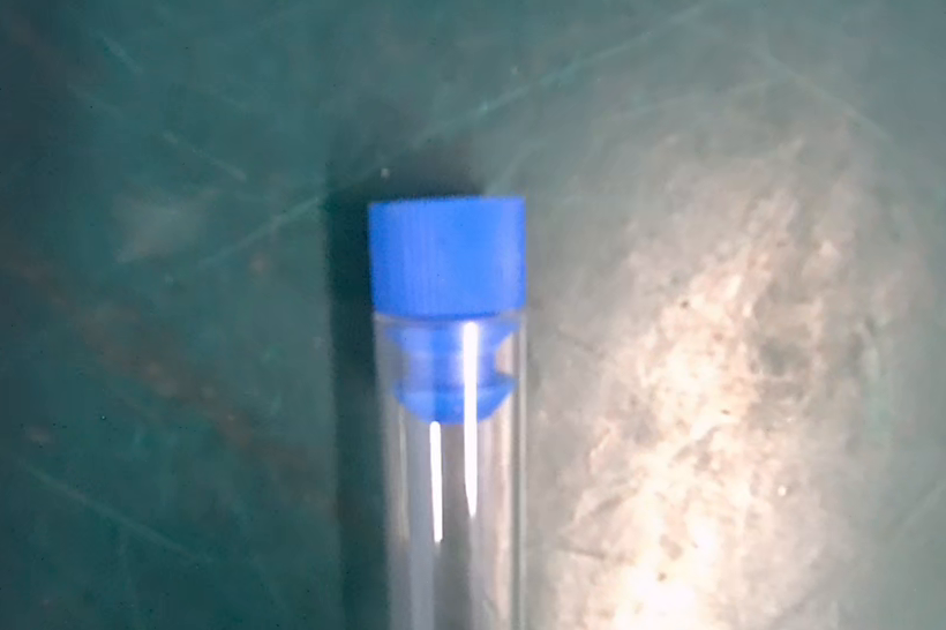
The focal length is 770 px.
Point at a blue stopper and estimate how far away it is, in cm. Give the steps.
Position in the image: (445, 245)
Opposite edges: (370, 258), (524, 258)
Size in pixels = 524 - 370 = 154 px
True size ≈ 1.5 cm
Distance from the camera = focal length · true size / size in pixels = 770 · 1.5 / 154 = 7.5 cm
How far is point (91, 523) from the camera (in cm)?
8.4
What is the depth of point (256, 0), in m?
0.076
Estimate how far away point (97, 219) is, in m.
0.078
